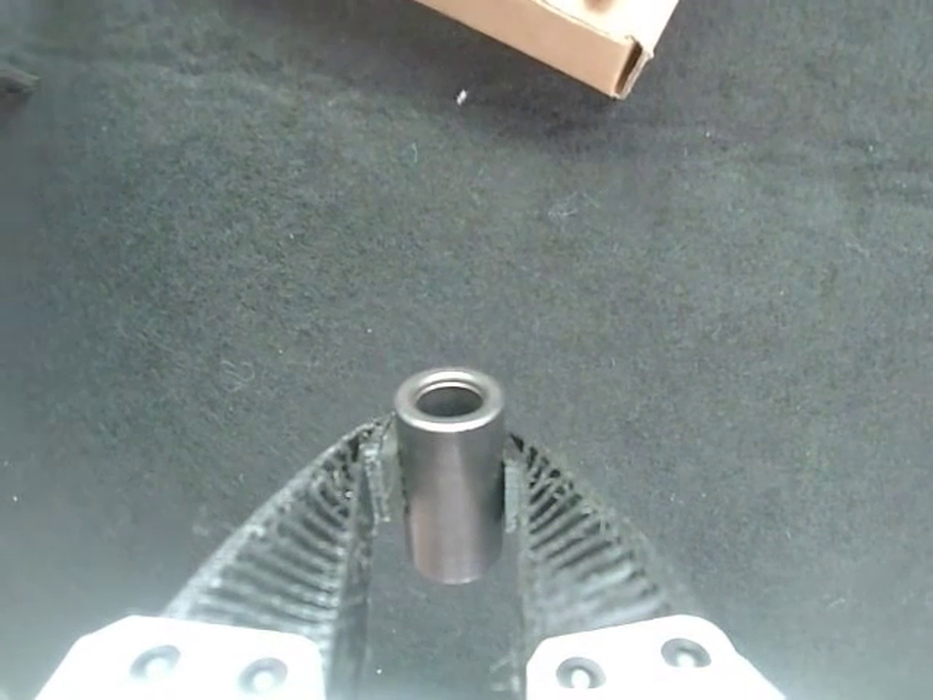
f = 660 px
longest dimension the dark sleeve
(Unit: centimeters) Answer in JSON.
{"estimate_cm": 4.2}
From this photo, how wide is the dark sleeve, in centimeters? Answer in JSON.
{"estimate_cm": 1.9}
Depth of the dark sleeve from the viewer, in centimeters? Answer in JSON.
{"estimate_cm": 11.6}
